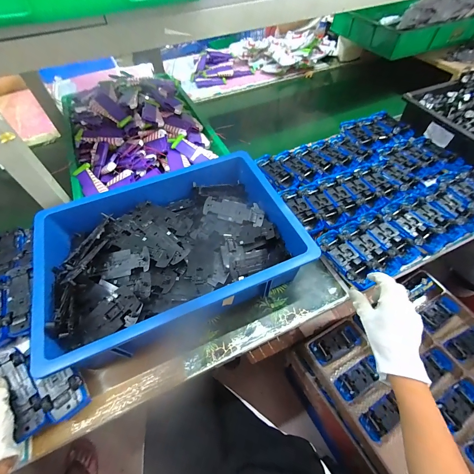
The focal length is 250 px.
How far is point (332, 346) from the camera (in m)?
0.645
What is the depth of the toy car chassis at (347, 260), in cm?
50.2
